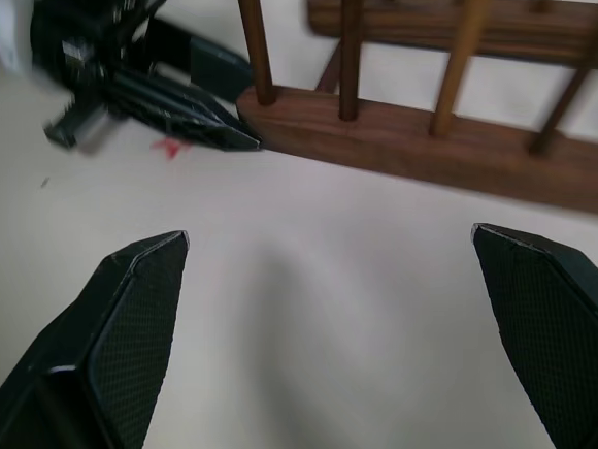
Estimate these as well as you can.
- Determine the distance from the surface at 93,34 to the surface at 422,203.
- 5.8 in
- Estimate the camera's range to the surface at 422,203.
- 6.3 in
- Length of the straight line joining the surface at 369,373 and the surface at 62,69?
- 6.7 in
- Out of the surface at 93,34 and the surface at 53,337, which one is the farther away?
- The surface at 93,34
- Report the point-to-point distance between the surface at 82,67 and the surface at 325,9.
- 5.0 in
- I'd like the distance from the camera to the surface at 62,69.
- 6.6 in
